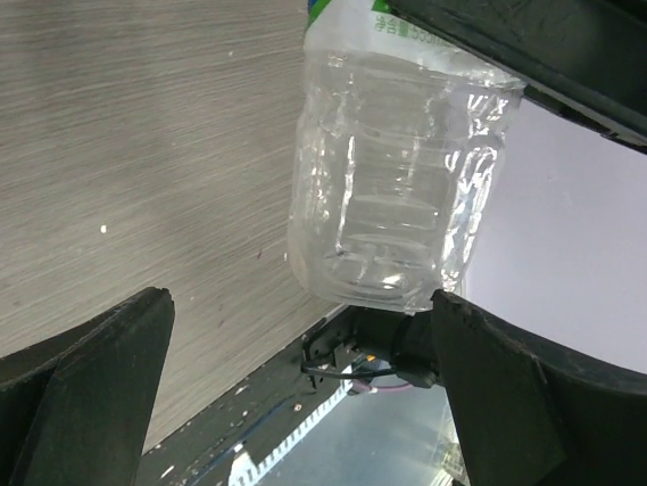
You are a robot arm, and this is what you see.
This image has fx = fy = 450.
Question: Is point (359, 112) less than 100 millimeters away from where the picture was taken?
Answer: No

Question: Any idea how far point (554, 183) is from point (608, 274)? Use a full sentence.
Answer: A straight line from point (554, 183) to point (608, 274) would be 158 millimeters long.

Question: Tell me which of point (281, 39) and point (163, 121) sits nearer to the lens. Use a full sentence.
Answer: In the comparison between point (281, 39) and point (163, 121), the closer to the camera is point (163, 121).

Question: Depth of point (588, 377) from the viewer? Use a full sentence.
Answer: The camera is separated from point (588, 377) by 77 millimeters.

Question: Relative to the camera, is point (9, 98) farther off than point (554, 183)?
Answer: No

